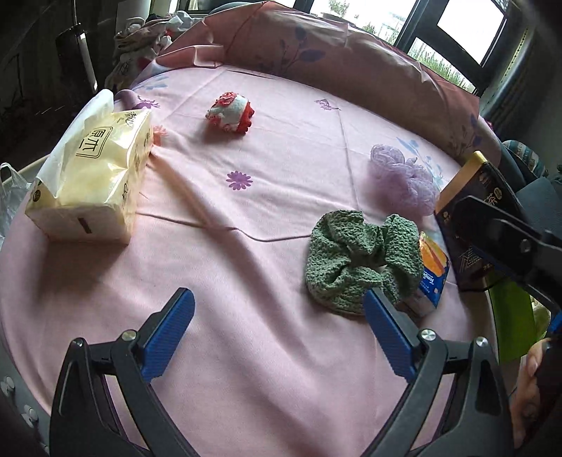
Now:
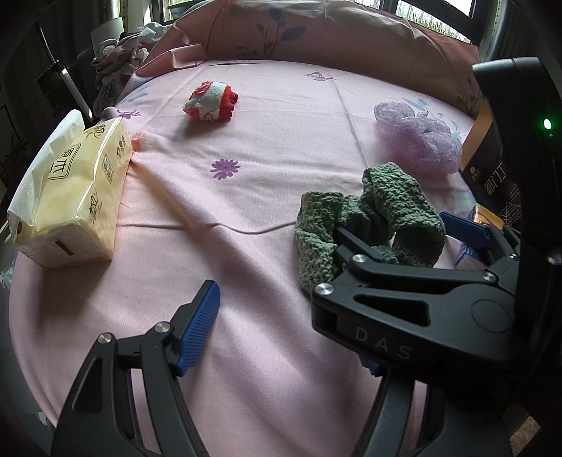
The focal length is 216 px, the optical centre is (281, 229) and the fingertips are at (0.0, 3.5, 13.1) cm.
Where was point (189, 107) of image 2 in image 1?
[212, 114]
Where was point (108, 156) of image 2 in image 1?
[138, 146]
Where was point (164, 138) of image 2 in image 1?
[183, 138]
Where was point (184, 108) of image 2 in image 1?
[207, 114]
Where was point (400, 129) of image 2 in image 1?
[390, 173]
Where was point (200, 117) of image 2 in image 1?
[220, 126]
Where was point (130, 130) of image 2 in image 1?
[152, 122]
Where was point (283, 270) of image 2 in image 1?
[283, 274]
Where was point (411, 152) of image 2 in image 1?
[395, 193]
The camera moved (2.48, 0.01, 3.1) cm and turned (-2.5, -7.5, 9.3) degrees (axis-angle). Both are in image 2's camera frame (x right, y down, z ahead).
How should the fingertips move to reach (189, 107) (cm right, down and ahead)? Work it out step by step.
Same point in image 1: (212, 114)
Lens distortion: too large to triangulate
Estimated depth ≈ 18.4 cm
Right of the camera ≈ -9.7 cm
Down from the camera ≈ -12.8 cm
From the fingertips = (right, down, depth) − fingertips = (-9.7, -12.8, 18.4) − (0.0, 3.5, 13.1) = (-9.7, -16.3, 5.3) cm
Between the fingers? no
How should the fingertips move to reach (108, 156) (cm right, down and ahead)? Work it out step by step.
Same point in image 1: (138, 146)
Lens distortion: too large to triangulate
Estimated depth ≈ 11.9 cm
Right of the camera ≈ -13.3 cm
Down from the camera ≈ -5.7 cm
From the fingertips = (right, down, depth) − fingertips = (-13.3, -5.7, 11.9) − (0.0, 3.5, 13.1) = (-13.3, -9.2, -1.2) cm
Between the fingers? no
